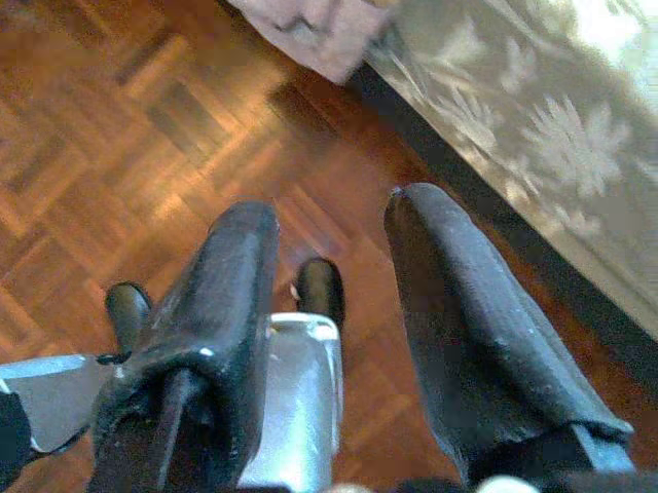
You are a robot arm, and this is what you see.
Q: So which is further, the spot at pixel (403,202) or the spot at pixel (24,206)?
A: The spot at pixel (24,206).
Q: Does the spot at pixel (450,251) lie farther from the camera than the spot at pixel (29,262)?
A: No.
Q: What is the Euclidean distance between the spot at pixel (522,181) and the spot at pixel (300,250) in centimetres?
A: 36.2 centimeters.
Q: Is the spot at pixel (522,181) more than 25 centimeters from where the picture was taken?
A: Yes.
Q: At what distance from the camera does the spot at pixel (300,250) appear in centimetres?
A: 67.5 centimeters.
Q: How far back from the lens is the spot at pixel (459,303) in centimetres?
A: 6.1 centimeters.
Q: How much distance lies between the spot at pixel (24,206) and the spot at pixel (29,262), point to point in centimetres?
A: 9.5 centimeters.
